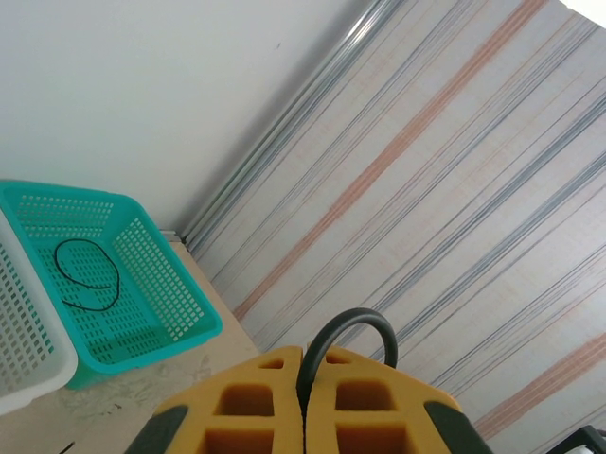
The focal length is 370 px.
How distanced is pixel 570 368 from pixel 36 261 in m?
0.886

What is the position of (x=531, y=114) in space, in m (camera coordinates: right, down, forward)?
(0.447, -0.211, 0.703)

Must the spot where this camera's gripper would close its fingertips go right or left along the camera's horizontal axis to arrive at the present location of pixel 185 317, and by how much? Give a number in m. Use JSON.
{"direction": "left", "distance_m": 0.211}

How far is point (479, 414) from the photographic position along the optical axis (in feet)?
2.361

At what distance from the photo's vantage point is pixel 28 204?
0.599m

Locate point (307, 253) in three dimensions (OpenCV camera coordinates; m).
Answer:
(0.019, 0.070, 0.889)

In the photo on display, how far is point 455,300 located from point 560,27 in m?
0.555

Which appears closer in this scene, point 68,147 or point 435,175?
point 68,147

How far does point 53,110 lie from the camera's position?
586mm

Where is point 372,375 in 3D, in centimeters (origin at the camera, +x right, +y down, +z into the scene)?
(1.4, 3.0, 7.2)

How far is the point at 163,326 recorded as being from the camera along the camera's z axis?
686 mm

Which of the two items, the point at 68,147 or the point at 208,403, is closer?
the point at 208,403

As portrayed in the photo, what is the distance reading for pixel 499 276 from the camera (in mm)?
715

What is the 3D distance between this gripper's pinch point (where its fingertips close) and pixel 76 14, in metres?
0.618

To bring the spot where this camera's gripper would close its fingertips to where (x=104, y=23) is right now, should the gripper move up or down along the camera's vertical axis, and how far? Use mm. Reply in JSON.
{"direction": "up", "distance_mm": 334}

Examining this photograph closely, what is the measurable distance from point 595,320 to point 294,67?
81.3 cm

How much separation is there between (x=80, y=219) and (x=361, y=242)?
0.575 metres

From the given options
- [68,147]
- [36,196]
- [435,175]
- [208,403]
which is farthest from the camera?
[435,175]

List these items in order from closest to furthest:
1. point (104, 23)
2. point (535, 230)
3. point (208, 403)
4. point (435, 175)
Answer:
point (208, 403) → point (104, 23) → point (535, 230) → point (435, 175)

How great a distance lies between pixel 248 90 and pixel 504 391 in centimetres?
82.9

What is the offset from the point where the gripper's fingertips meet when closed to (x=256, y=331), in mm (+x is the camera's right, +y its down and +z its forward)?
(-110, 238, 844)

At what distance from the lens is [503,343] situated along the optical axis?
27.85 inches

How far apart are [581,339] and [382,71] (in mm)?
660

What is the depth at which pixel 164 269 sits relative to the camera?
0.711m

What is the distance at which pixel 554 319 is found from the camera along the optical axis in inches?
26.53

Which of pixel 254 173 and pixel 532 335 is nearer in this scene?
pixel 532 335

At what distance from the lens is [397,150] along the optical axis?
31.84 inches
